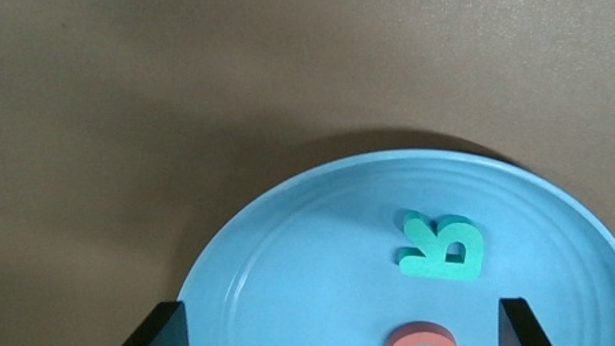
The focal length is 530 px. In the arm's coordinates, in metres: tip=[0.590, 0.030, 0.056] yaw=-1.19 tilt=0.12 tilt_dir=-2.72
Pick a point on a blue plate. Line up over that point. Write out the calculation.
Blue plate: at (280, 290)
Spot straight below the gripper: (350, 230)
Offset right in the image ≈ -0.030 m
Offset up in the image ≈ -0.028 m
Image right, in the arm's axes = (cos(yaw), sin(yaw)) = (cos(-1.19), sin(-1.19)) = (0.372, -0.928)
Image up, in the arm's axes = (-sin(yaw), cos(yaw)) = (0.928, 0.372)
Move = offset right · image right + offset up · image up = -0.030 · (0.372, -0.928) + (-0.028) · (0.928, 0.372) = (-0.037, 0.017) m
New position = tip + move = (0.590, 0.030) + (-0.037, 0.017) = (0.553, 0.047) m
Distance to move = √((-0.037)² + 0.017²) = 0.041 m
Lined up already (within 0.02 m)? 0.041 ≥ 0.02, so no
